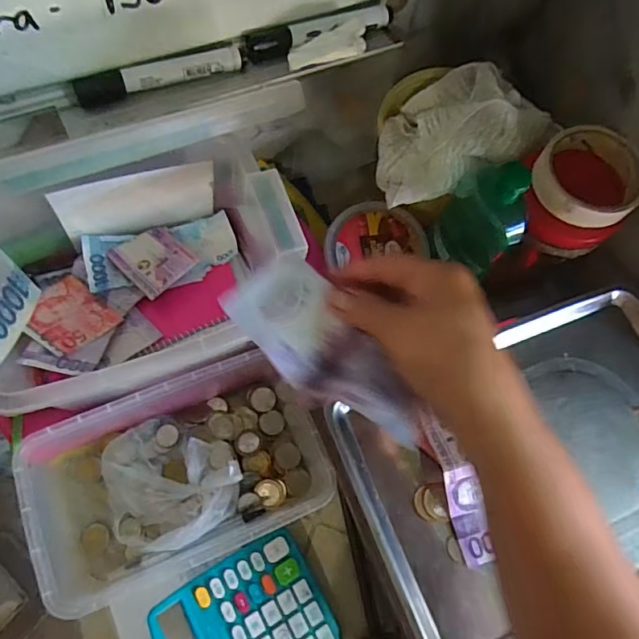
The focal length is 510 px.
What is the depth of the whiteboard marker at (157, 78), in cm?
40.3
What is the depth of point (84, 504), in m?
0.438
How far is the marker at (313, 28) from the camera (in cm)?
43.4
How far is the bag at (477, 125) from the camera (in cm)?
49.7
